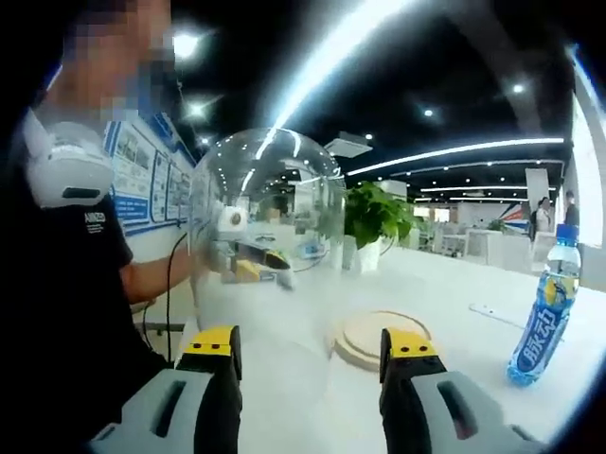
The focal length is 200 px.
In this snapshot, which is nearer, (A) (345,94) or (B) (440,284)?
(B) (440,284)

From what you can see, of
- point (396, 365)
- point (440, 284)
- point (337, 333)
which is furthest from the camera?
point (440, 284)

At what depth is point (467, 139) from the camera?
2617 mm

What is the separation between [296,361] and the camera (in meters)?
0.222

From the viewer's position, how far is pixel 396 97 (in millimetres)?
2248

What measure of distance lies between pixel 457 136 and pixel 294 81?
9.930ft

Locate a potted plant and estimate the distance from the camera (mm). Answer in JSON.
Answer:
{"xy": [377, 216], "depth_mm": 597}

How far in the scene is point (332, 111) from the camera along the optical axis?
2.901m

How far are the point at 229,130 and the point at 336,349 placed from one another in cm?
432.3

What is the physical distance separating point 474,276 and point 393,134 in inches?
140.46

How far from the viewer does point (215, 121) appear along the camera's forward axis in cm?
310.4

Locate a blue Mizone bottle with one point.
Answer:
[544,326]

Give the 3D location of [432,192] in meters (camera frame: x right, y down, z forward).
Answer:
(3.276, -1.106, 4.649)

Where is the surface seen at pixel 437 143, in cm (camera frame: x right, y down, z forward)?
(253.8, -180.6, 313.8)

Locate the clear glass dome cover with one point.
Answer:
(270, 236)

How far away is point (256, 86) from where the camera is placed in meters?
2.258

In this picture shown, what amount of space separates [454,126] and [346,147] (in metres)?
2.298

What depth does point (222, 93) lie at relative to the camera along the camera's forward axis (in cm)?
232.0

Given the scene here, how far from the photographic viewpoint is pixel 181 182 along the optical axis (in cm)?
360.3

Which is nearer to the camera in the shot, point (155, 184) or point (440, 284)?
point (440, 284)
